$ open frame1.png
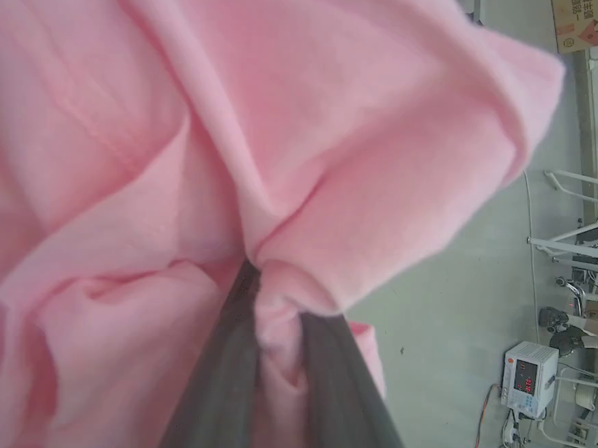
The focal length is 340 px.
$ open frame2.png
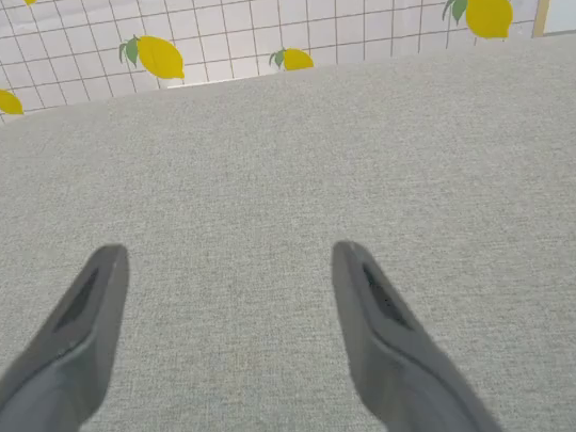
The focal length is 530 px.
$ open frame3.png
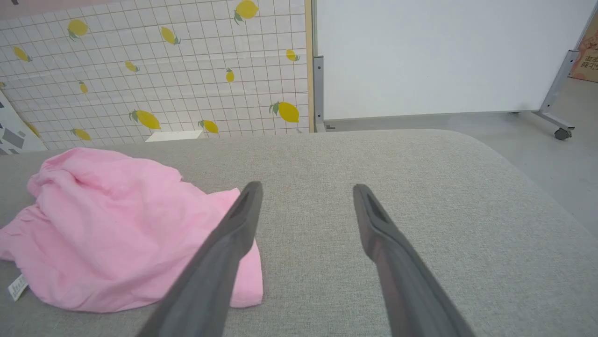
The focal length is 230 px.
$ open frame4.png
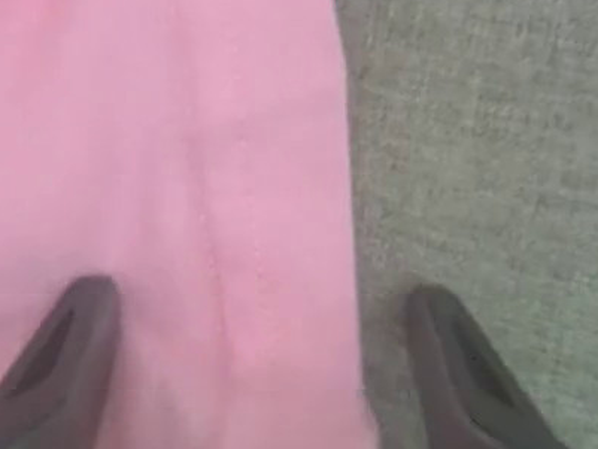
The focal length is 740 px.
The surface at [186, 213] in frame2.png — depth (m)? Around 0.3 m.
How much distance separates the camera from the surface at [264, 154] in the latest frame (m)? About 0.1 m from the camera.
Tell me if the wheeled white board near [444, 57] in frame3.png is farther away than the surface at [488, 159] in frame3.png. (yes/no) yes
